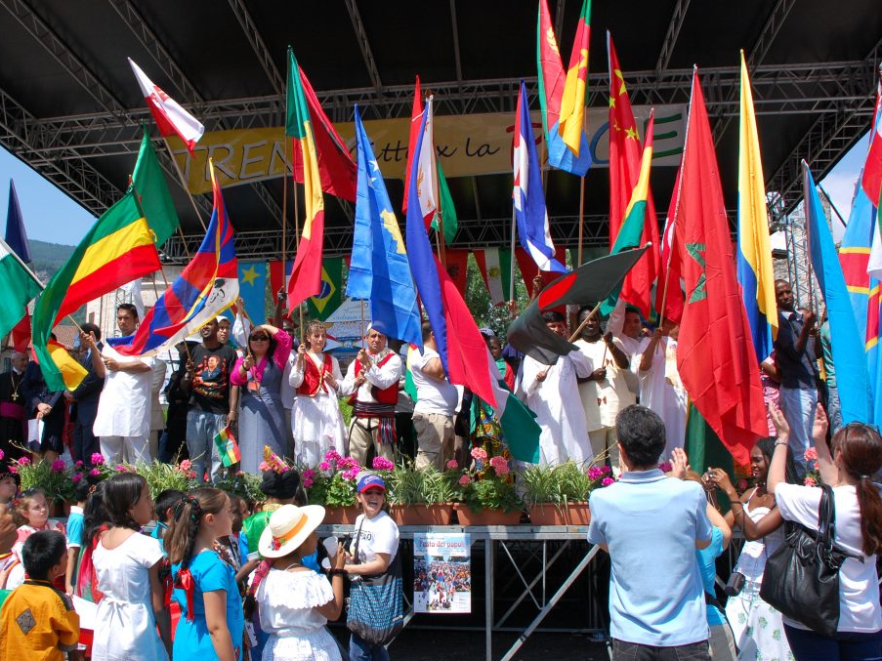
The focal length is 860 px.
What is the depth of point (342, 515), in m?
6.293
